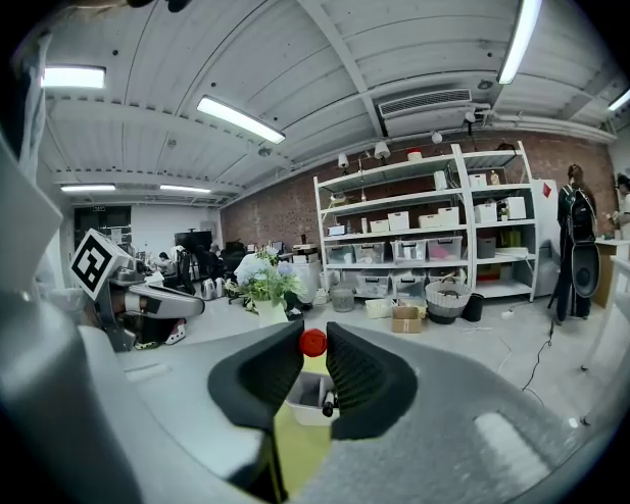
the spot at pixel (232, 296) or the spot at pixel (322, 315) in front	The spot at pixel (322, 315)
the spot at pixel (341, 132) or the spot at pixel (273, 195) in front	The spot at pixel (341, 132)
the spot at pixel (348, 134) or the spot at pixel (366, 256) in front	The spot at pixel (366, 256)
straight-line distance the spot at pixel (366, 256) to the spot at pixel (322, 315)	0.96 m
